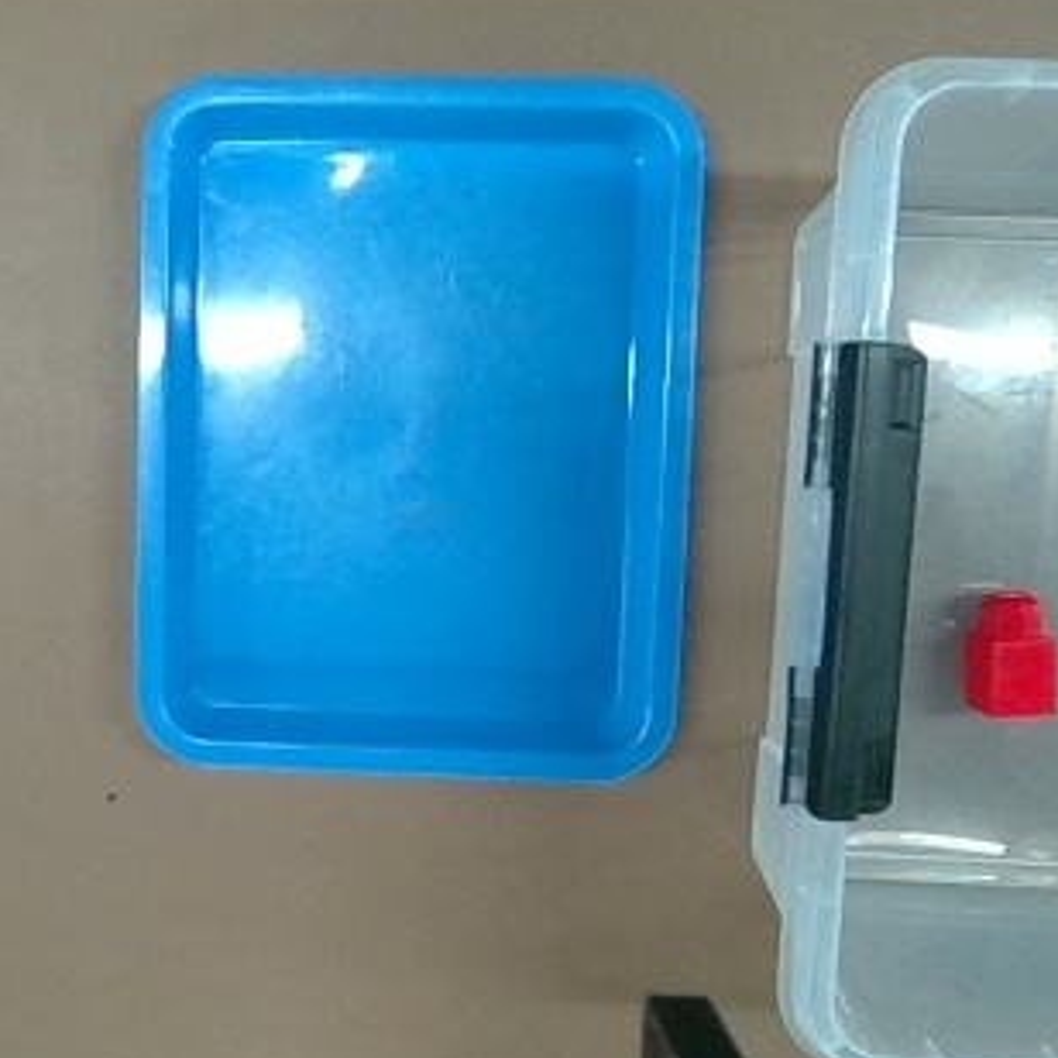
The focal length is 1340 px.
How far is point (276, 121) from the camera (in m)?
0.64
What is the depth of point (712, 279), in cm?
65.0
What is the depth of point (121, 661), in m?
0.69
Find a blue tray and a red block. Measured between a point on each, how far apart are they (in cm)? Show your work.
Blue tray: at (417, 290), depth ≈ 65.8 cm
Red block: at (1015, 661), depth ≈ 62.0 cm
Offset across the image ≈ 33.1 cm
Depth offset = 65.8 - 62.0 = 3.8 cm
Distance = sqrt(offset across the image^2 + depth offset^2) = sqrt(33.1^2 + 3.8^2) = 33.3 cm
